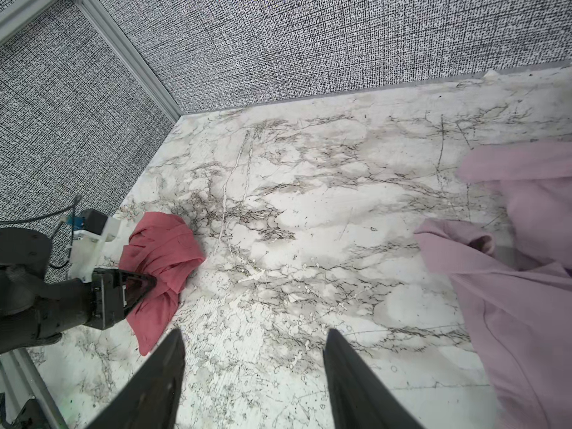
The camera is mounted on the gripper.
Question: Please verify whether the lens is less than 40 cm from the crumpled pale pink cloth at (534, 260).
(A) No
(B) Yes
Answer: (B) Yes

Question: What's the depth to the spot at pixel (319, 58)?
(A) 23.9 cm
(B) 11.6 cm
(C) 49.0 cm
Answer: (C) 49.0 cm

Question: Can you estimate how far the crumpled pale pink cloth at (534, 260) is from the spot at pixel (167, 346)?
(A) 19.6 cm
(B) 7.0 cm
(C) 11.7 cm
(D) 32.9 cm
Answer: (D) 32.9 cm

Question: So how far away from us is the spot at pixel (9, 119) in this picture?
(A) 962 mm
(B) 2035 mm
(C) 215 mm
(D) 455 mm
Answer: (D) 455 mm

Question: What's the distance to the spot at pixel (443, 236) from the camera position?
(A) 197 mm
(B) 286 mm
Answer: (B) 286 mm

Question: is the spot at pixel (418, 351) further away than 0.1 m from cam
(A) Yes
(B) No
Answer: (A) Yes

